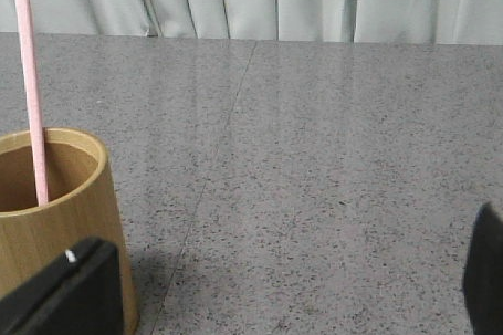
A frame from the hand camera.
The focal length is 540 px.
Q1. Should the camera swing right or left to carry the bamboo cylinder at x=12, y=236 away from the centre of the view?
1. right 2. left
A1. 1.

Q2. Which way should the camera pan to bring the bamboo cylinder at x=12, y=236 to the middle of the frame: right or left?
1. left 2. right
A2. 1.

